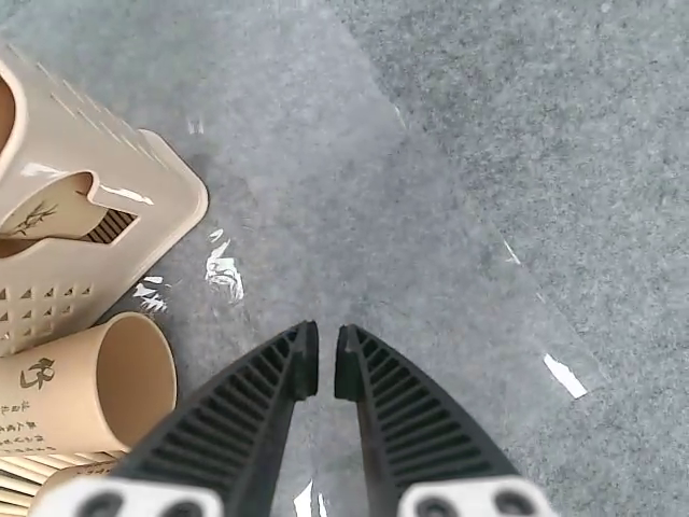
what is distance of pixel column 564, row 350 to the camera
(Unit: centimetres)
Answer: 28.7 cm
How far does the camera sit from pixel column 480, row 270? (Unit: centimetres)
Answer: 29.3 cm
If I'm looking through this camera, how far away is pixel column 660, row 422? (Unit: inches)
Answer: 11.0 in
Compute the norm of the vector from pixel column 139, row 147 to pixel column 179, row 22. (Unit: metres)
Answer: 0.127 m
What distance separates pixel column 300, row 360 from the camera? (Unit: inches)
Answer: 4.7 in
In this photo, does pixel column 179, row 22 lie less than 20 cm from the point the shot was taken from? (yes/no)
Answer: no
